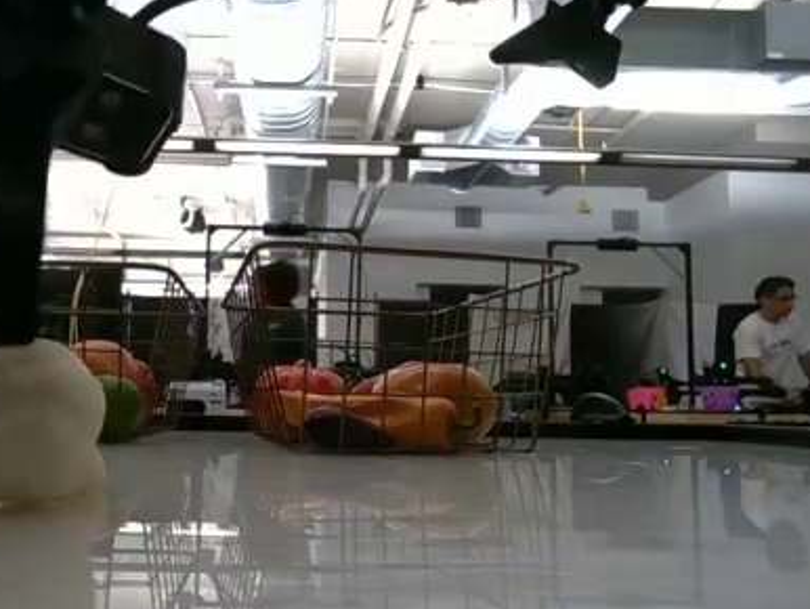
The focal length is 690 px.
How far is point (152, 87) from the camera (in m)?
0.24
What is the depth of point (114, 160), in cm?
26.9
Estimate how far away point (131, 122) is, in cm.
25.0
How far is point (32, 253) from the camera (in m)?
0.17
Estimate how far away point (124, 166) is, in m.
0.27
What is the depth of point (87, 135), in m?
0.26
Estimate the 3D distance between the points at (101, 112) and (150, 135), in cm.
1.9
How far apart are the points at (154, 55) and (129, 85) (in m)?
0.02
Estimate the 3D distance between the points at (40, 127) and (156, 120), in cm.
7.7
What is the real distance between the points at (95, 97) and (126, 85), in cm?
1.4
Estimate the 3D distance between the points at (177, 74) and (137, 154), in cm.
3.6
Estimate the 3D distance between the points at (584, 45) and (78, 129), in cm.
38.4
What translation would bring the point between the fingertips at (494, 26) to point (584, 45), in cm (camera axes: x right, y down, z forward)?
6.9, 0.5, 1.8
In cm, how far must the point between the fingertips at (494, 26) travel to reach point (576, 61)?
7.5
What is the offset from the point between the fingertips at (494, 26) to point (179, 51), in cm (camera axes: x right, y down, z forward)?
-17.4, 10.5, -21.2
